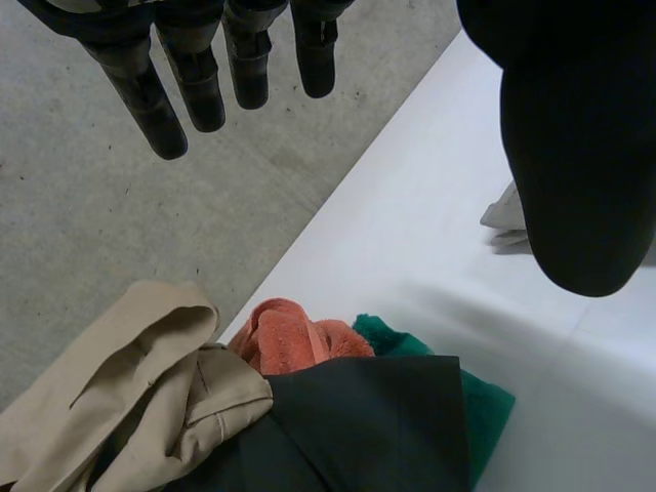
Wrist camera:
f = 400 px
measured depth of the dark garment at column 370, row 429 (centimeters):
20
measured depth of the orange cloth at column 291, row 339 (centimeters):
32
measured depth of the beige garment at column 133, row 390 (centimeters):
24
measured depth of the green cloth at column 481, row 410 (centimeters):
22
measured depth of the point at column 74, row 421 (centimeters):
24
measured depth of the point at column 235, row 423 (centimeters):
25
